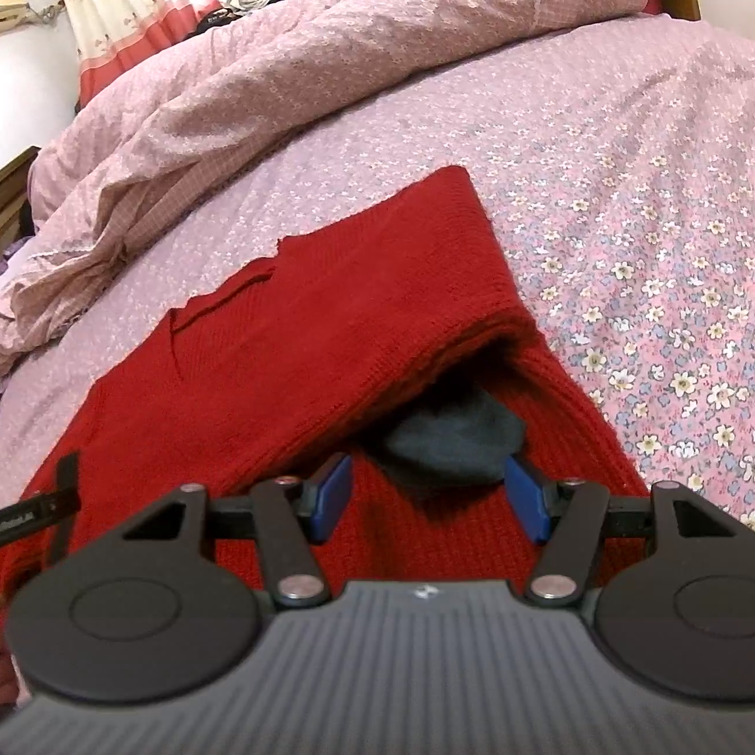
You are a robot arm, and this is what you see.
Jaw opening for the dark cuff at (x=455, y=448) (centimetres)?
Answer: 5.4cm
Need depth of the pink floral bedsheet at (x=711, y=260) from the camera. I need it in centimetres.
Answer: 18.7cm
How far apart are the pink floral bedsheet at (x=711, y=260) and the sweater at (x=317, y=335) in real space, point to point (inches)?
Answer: 8.4in
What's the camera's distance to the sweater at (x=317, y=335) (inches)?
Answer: 8.8in
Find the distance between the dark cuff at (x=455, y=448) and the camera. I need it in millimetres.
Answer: 165mm
